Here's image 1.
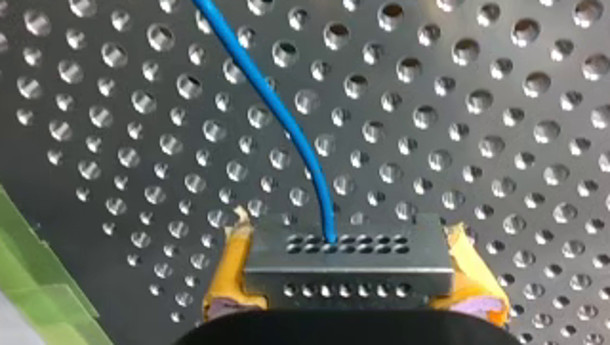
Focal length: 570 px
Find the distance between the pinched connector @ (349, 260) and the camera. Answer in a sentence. In this image, the depth of the pinched connector @ (349, 260) is roughly 11.4 centimetres.
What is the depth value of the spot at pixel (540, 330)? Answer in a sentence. The photo places the spot at pixel (540, 330) at a depth of 26.8 centimetres.
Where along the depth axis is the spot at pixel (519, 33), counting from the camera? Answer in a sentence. The photo places the spot at pixel (519, 33) at a depth of 19.3 centimetres.
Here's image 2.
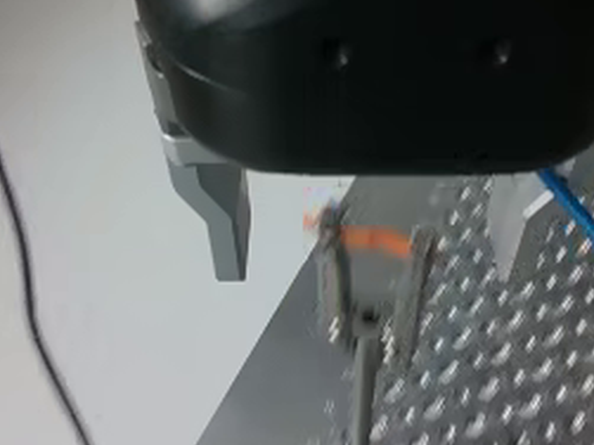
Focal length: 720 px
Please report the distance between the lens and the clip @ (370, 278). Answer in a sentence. Along the camera's viewing axis, the clip @ (370, 278) is 38.3 centimetres out.
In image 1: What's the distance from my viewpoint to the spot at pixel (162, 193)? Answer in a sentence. As far as I can tell, the spot at pixel (162, 193) is 25.4 centimetres from the camera.
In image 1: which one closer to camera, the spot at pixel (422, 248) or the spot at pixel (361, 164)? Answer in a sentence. Looking at the spot at pixel (422, 248) and the spot at pixel (361, 164), the camera sits closer to the spot at pixel (422, 248).
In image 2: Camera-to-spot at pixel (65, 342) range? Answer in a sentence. From where the picture was taken, the spot at pixel (65, 342) is about 38.2 centimetres away.
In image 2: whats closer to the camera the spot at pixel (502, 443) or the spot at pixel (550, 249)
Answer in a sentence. When the spot at pixel (502, 443) and the spot at pixel (550, 249) are compared by distance to the camera, the closer is the spot at pixel (502, 443).
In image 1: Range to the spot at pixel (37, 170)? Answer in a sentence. The camera sees the spot at pixel (37, 170) at a depth of 25.2 centimetres.
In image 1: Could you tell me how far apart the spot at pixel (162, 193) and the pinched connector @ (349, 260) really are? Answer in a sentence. A straight line from the spot at pixel (162, 193) to the pinched connector @ (349, 260) would be 15.8 centimetres long.
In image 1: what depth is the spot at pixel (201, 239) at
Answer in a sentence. The camera is separated from the spot at pixel (201, 239) by 26.3 centimetres.
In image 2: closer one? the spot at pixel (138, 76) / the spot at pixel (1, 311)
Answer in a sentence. When the spot at pixel (138, 76) and the spot at pixel (1, 311) are compared by distance to the camera, the closer is the spot at pixel (1, 311).
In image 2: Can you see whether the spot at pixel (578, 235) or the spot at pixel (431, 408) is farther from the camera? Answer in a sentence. Checking the spot at pixel (578, 235) against the spot at pixel (431, 408), the farther from the camera turns out to be the spot at pixel (578, 235).
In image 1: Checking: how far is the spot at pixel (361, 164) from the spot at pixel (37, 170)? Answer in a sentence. Measured in 3D, the distance from the spot at pixel (361, 164) to the spot at pixel (37, 170) is 13.8 centimetres.
